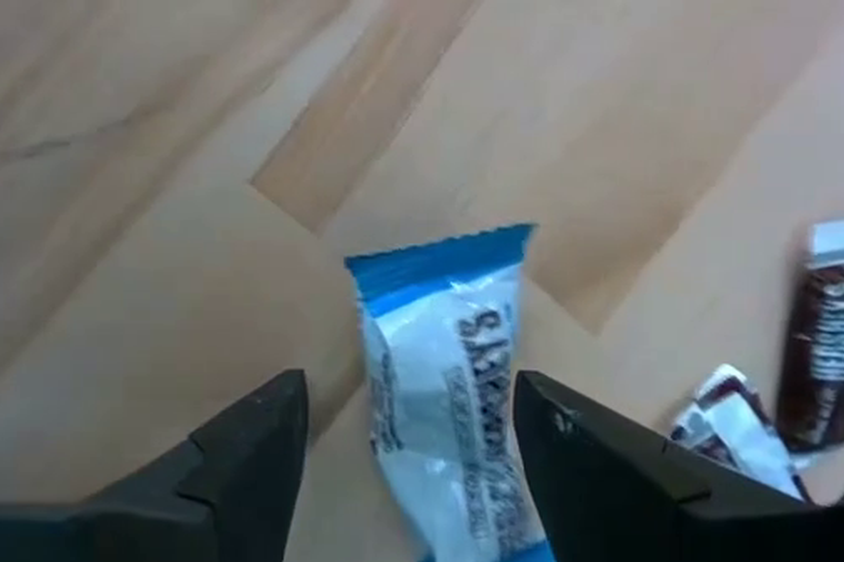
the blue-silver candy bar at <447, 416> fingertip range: 0.9 cm
